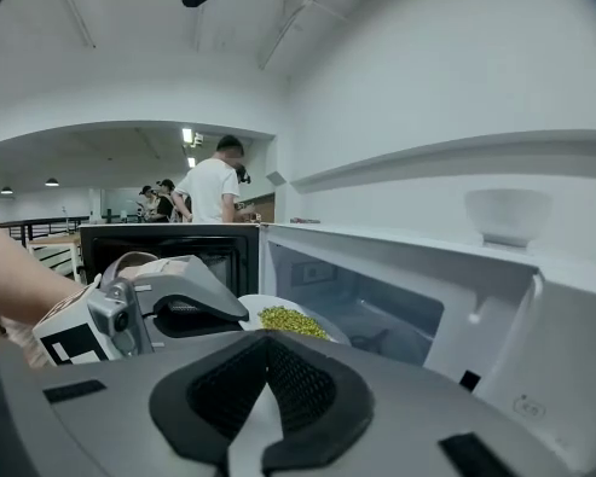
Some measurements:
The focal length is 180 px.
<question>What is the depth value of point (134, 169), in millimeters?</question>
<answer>3482 millimeters, roughly.</answer>
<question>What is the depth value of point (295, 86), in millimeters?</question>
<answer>2113 millimeters, roughly.</answer>
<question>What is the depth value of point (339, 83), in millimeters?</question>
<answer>1461 millimeters, roughly.</answer>
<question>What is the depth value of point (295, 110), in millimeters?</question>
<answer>2161 millimeters, roughly.</answer>
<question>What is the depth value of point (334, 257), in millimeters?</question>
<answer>178 millimeters, roughly.</answer>
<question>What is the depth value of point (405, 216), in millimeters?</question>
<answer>1231 millimeters, roughly.</answer>
